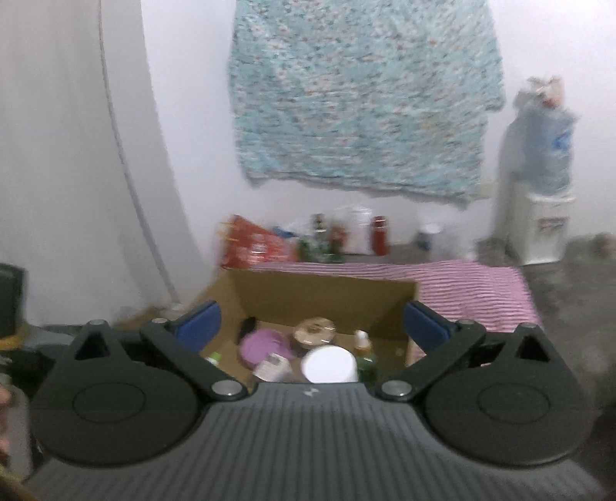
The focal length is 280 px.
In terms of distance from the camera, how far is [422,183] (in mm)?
1377

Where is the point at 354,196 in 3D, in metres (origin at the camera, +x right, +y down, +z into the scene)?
(0.247, -0.202, 1.522)

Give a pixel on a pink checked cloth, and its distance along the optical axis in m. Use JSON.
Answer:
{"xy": [474, 293], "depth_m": 0.441}

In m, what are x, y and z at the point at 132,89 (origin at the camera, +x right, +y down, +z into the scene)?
(-0.730, -0.597, 0.891)

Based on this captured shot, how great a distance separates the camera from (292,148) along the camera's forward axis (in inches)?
58.14

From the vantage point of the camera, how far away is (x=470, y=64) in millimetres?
1027

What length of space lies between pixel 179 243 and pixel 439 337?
1279 mm

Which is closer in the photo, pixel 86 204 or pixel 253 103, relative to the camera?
pixel 86 204

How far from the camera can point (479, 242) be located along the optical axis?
1399mm

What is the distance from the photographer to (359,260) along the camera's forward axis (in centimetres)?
154.1

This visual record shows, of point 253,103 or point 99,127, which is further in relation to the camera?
point 253,103

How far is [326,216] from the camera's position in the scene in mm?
1613

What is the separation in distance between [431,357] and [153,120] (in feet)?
3.923

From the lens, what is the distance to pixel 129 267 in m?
1.157

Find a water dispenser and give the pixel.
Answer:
(545,181)

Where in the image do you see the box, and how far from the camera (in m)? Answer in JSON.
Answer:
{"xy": [327, 289], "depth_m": 0.418}

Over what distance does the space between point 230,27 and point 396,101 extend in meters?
1.016

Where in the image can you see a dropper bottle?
(362, 347)

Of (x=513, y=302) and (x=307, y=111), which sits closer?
(x=513, y=302)

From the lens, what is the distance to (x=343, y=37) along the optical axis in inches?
44.69

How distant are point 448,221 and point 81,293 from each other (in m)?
1.864
